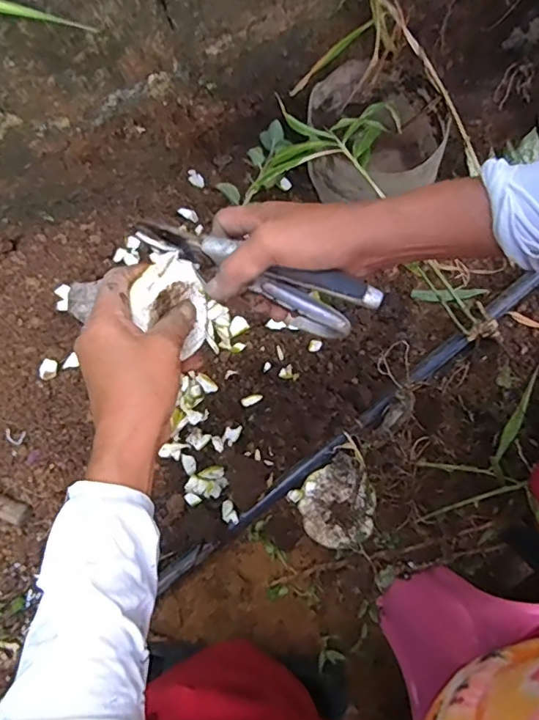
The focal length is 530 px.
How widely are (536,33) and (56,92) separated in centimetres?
66.0

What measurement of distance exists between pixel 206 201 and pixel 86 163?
0.163m

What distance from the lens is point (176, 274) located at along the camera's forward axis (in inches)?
14.86

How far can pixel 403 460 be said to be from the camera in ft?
2.031

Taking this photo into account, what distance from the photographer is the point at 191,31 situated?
559 mm

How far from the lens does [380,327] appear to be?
2.248 ft

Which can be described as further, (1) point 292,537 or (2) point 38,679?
(1) point 292,537

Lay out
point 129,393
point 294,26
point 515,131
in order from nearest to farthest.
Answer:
point 129,393, point 294,26, point 515,131

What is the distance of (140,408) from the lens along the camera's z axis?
315 millimetres

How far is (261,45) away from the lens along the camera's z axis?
0.623 m

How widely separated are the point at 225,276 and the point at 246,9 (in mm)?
375

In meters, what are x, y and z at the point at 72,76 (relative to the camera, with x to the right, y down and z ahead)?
(-0.201, -0.289, 0.542)

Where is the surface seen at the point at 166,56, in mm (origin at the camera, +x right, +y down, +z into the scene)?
(-111, -326, 570)

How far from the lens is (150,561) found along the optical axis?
0.306 meters

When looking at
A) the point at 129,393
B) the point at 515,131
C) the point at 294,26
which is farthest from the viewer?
the point at 515,131

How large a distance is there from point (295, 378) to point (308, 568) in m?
0.224

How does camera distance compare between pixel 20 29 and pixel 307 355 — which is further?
pixel 307 355

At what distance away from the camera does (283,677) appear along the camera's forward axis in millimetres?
561

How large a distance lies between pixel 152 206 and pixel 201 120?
13.4 centimetres

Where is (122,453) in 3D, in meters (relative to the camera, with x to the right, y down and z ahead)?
(-0.084, 0.053, 0.304)

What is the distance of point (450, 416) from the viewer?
0.628 metres

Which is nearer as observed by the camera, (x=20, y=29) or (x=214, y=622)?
(x=20, y=29)

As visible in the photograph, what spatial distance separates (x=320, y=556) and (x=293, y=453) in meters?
0.129
